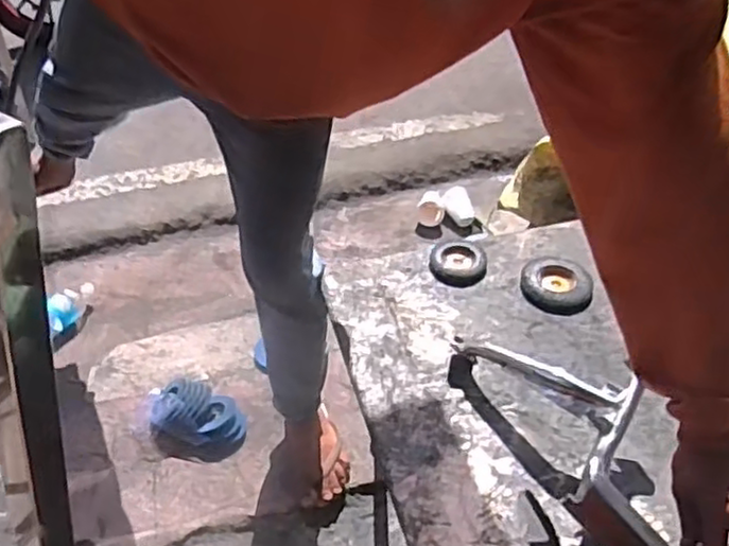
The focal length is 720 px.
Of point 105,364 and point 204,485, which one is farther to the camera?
point 105,364

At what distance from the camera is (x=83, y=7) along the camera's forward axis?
2.948 feet

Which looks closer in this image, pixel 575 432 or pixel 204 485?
pixel 575 432

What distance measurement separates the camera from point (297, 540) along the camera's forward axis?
3.919 ft

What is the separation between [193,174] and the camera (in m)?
2.214

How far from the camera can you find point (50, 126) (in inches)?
49.18

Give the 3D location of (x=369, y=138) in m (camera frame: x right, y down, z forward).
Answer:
(0.007, -0.426, 2.366)

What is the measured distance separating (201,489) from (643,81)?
983mm

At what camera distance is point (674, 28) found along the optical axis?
1.950 ft

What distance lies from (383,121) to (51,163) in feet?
4.209

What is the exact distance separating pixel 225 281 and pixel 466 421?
112.6 centimetres

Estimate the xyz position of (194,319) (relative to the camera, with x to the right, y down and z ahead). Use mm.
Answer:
(-445, 124, 1821)

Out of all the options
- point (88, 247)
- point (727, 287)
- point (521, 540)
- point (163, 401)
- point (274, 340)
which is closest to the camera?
point (727, 287)

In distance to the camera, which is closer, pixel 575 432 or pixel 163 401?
pixel 575 432

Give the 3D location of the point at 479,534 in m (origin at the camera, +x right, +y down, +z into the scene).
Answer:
(0.130, 0.303, 0.819)

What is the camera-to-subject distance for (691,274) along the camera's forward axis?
0.671 metres

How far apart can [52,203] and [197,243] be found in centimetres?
44.4

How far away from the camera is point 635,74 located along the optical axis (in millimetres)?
627

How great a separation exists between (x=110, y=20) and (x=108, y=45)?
1.76 inches

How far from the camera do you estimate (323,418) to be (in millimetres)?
1327

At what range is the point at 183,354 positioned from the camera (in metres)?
1.501

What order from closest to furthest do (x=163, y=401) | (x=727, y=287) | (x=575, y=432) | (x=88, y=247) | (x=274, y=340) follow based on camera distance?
(x=727, y=287), (x=575, y=432), (x=274, y=340), (x=163, y=401), (x=88, y=247)

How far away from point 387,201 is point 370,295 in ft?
3.737
